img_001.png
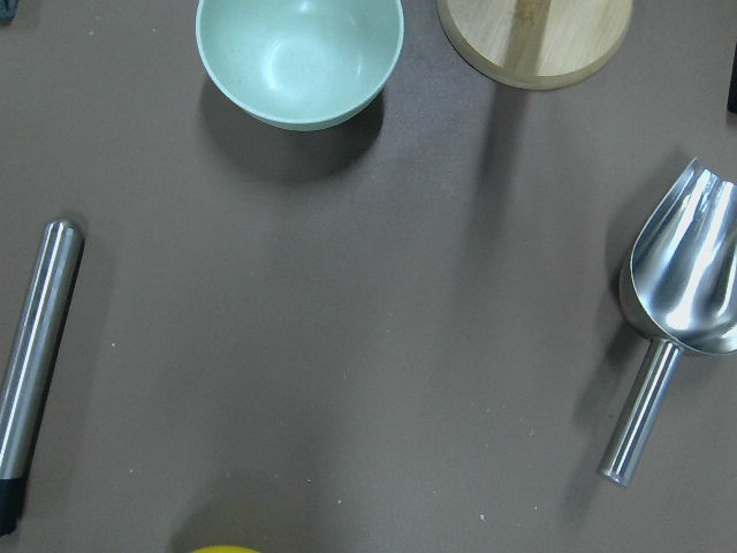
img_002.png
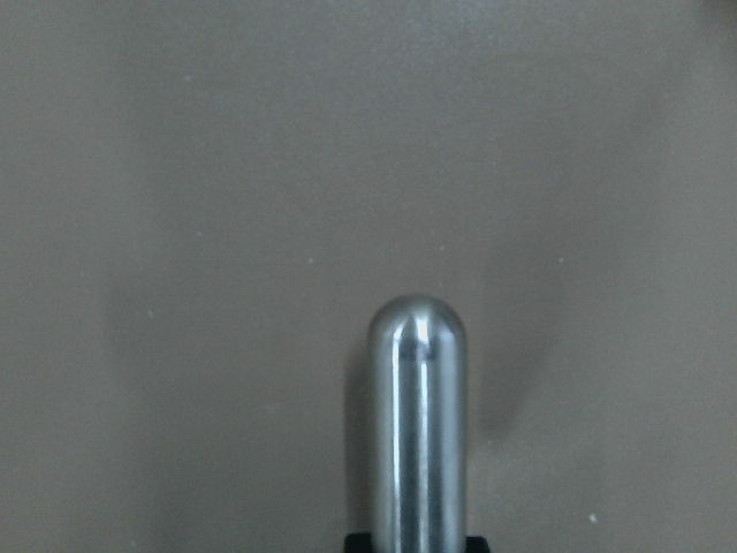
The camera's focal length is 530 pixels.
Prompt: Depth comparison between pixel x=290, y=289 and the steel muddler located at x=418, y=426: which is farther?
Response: Pixel x=290, y=289

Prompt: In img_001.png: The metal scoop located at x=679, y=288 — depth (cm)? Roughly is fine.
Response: 36 centimetres

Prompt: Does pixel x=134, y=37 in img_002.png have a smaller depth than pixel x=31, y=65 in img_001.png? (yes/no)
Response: Yes

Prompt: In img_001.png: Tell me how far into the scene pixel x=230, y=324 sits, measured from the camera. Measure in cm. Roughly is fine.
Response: 37 centimetres

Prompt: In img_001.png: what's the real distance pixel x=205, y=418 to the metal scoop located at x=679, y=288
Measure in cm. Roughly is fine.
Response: 33 centimetres

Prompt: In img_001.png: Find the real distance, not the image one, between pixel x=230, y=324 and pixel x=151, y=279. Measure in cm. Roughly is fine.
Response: 7 centimetres

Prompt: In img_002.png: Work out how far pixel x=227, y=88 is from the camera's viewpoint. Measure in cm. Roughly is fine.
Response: 15 centimetres

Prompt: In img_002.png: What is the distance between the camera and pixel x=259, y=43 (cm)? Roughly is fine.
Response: 15 centimetres

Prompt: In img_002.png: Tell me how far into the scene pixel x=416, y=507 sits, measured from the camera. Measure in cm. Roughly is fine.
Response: 14 centimetres

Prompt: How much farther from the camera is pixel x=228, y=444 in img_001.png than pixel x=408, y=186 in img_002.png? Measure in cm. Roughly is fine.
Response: 20 centimetres

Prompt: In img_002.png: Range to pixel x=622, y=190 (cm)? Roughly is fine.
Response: 16 centimetres

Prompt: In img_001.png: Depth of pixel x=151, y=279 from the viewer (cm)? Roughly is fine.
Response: 38 centimetres

